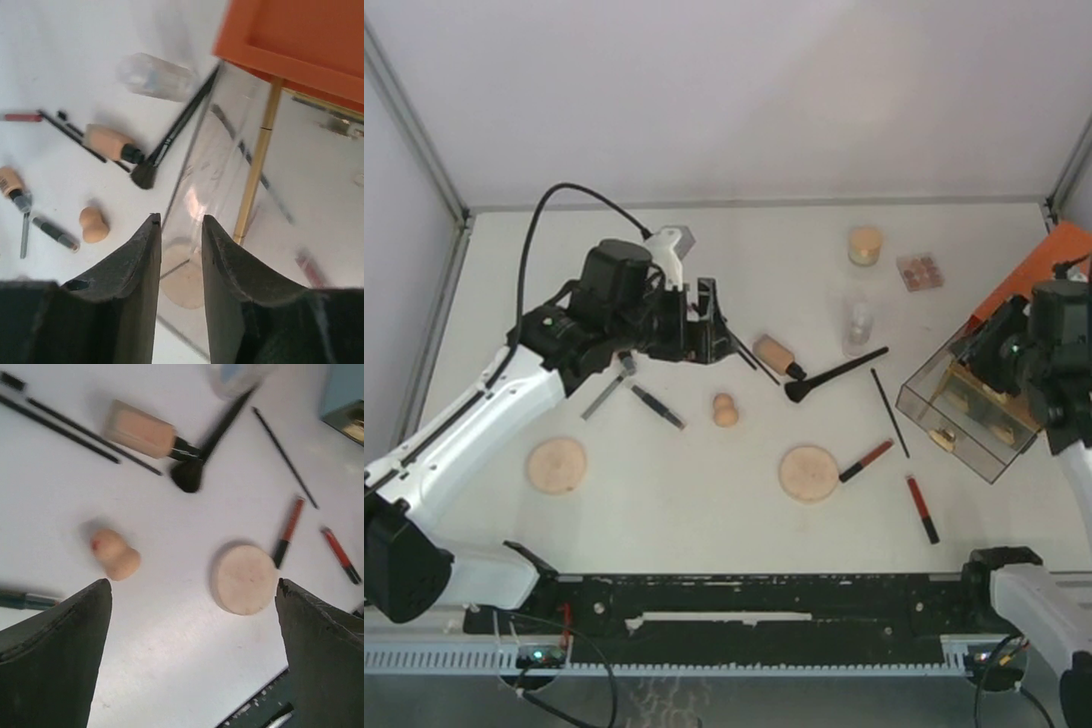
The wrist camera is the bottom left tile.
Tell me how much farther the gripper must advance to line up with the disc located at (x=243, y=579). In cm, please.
14.2 centimetres.
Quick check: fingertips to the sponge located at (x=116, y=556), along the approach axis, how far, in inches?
4.4 inches.
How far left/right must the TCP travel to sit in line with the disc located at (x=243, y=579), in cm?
Right 6.0 centimetres.
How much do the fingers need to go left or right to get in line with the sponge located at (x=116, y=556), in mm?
Left 75 millimetres.
